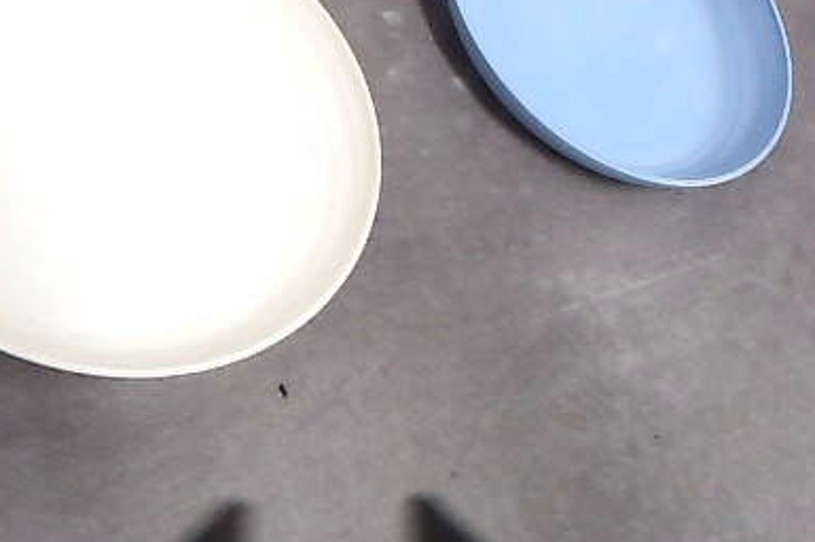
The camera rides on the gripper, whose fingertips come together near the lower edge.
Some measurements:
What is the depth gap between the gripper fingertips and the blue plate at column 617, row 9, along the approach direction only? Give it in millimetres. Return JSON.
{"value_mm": 410}
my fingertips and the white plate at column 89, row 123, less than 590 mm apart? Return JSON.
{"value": true}
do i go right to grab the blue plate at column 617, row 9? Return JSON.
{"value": true}
